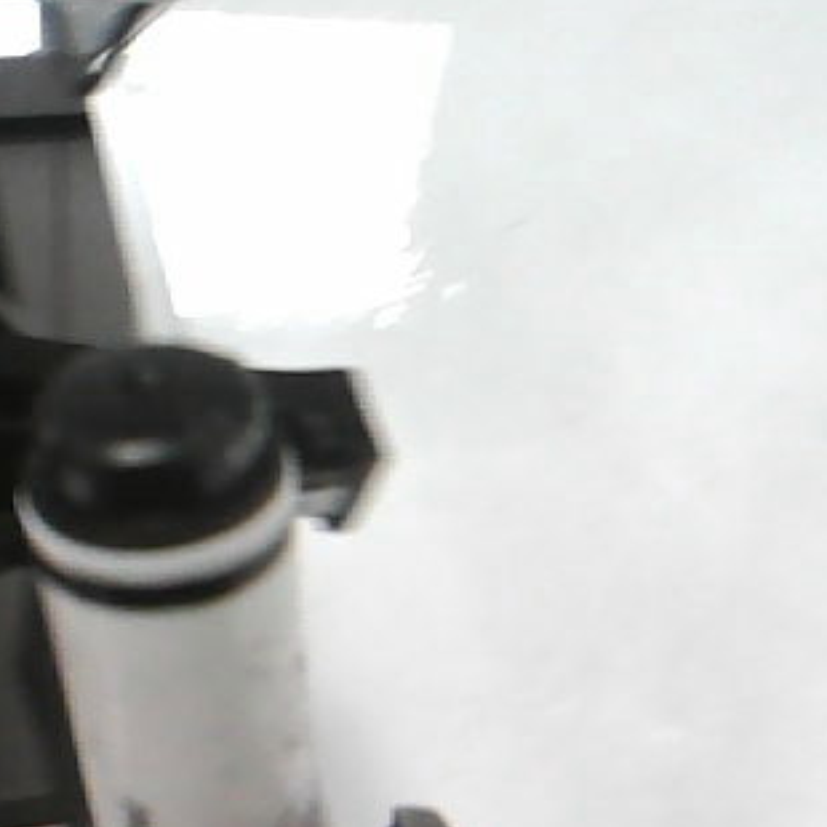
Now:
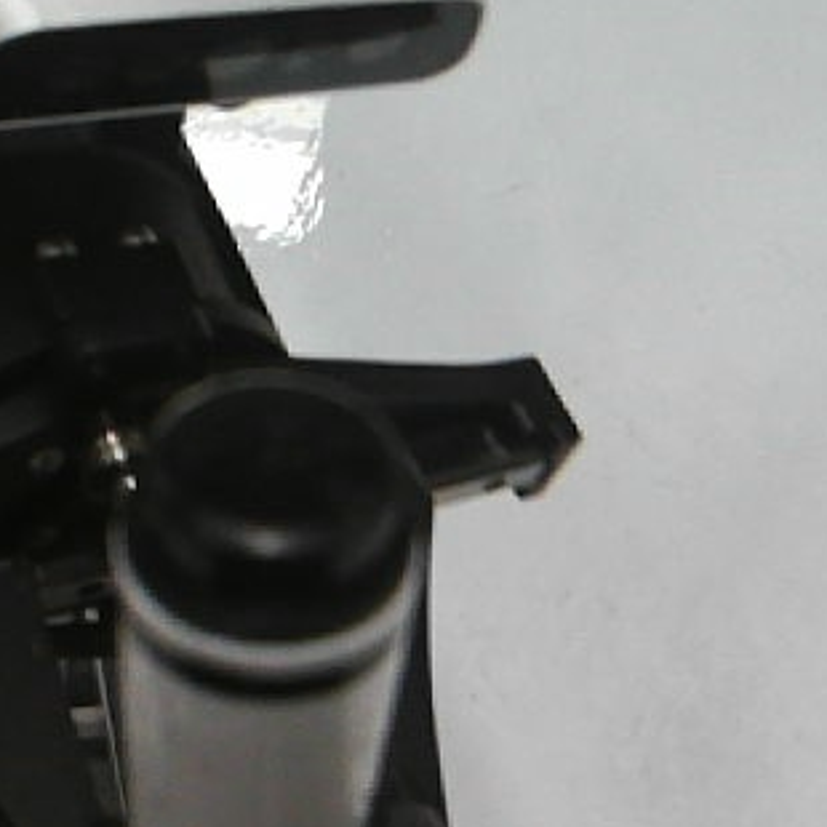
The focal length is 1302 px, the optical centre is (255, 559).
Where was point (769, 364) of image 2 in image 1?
[769, 376]
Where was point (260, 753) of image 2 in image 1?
moved
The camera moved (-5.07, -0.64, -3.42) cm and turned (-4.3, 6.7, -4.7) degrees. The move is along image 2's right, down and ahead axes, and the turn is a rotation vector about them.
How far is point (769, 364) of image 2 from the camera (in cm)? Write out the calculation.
In image 1: (769, 376)
Lens distortion: small
Corrected for the turn = (769, 376) rotated by (4.3, -6.7, 4.7) degrees = (622, 320)
Parallax in x = 622 - 769 = -147 px
Pixels from centre = 622 - 255 = 367 px
Depth = (focal length × move right - pixels from centre × move ahead) / parallax = (1302 × (-5.07) - 367 × (-3.42)) / (-147) = (-6601.14 - (-1255.14)) / (-147) = -5346 / (-147) = 36.4 cm
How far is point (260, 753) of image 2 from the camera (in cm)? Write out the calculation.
In image 1: it moved, so can't triangulate
Depth ≈ 7.8 cm
